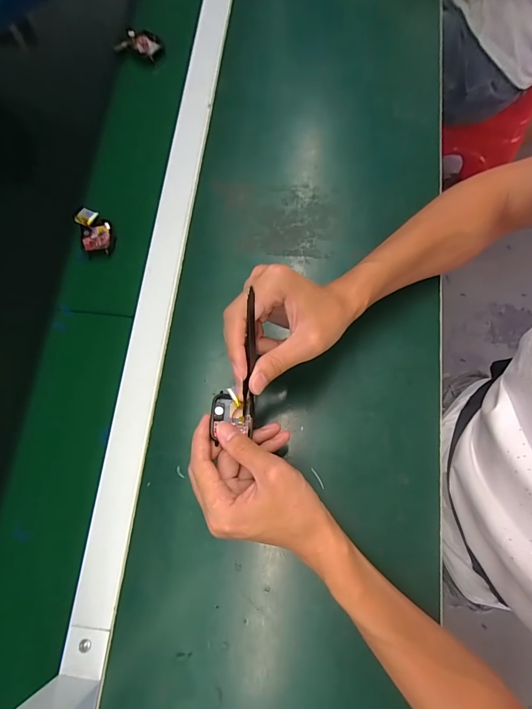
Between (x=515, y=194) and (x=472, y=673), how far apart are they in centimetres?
42.7

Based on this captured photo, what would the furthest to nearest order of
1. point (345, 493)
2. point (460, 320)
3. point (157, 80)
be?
point (460, 320) > point (157, 80) > point (345, 493)

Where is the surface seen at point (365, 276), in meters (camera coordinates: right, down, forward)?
(0.091, -0.064, 0.337)

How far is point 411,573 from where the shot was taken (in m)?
0.304

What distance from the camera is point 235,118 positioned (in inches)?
20.24

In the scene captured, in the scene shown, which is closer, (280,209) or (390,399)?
(390,399)

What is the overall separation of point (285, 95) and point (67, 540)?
629mm

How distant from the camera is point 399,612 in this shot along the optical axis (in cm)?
25.2

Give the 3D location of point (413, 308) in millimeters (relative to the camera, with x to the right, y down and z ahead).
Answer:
(166, -45, 411)

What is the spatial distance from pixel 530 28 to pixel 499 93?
9.5 centimetres

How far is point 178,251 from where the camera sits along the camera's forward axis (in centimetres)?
44.9

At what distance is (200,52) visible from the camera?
1.870 ft

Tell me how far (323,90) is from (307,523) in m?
0.545

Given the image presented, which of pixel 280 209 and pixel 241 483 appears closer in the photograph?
pixel 241 483

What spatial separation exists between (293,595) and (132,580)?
15.4 cm

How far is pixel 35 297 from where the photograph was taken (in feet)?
3.067

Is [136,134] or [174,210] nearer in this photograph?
[174,210]

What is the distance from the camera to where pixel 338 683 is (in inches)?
10.75

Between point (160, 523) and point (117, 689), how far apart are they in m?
0.142

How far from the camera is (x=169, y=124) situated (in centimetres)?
58.3

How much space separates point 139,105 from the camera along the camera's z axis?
1.861 ft

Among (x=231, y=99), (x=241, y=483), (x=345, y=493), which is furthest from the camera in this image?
(x=231, y=99)

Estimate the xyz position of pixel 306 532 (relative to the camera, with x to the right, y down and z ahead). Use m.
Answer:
(0.032, 0.140, 0.259)
